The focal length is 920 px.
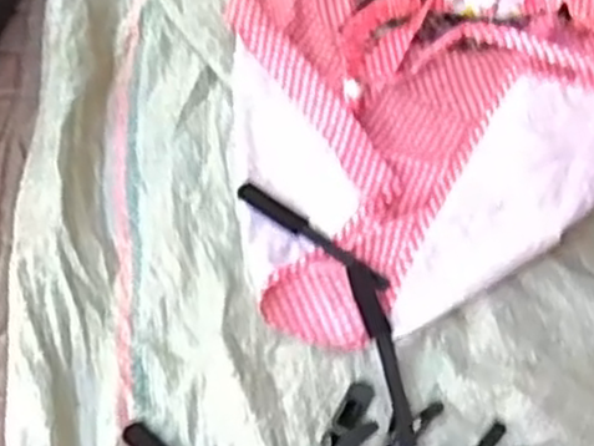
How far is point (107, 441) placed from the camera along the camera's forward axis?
632mm

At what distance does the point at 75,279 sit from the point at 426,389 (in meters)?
0.26

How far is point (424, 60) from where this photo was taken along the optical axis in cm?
74.5

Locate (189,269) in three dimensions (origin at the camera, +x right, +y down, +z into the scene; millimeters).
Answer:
(-75, 33, 675)

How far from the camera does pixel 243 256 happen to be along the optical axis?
683 millimetres

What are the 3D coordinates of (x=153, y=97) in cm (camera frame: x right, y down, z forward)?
(-11.2, -10.0, 74.4)

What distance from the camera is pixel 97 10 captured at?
774mm

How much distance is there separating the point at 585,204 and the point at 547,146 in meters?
0.06

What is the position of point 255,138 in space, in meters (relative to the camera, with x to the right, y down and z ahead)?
(-0.030, -0.064, 0.705)

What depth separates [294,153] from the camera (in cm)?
69.4

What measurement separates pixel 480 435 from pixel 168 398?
211mm

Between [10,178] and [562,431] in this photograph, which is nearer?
[562,431]

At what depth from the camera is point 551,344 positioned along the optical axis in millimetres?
637

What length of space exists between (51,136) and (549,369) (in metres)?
0.40

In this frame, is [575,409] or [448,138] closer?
[575,409]

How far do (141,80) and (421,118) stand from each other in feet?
0.74

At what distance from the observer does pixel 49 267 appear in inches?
26.58

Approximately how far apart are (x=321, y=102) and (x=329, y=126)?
2.2cm

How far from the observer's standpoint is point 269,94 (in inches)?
28.33

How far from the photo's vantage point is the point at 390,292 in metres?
0.65

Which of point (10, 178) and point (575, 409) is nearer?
point (575, 409)
